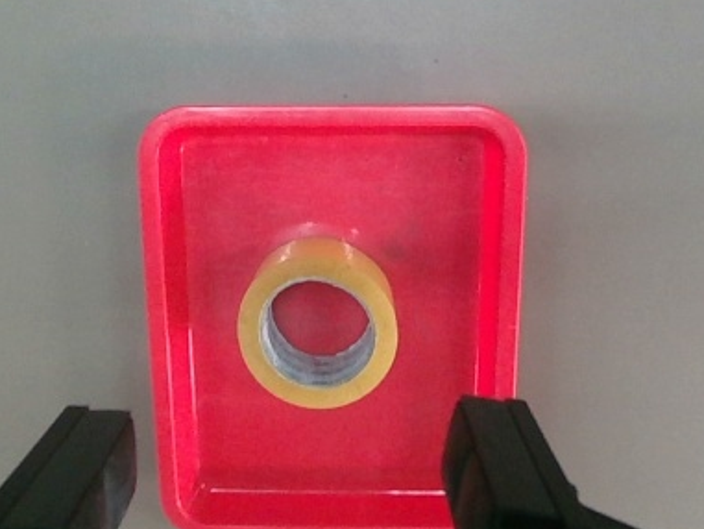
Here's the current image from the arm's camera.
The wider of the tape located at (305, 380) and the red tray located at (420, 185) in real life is the red tray.
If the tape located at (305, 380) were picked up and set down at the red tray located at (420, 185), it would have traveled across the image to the right.
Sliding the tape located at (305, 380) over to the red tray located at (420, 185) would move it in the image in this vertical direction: up.
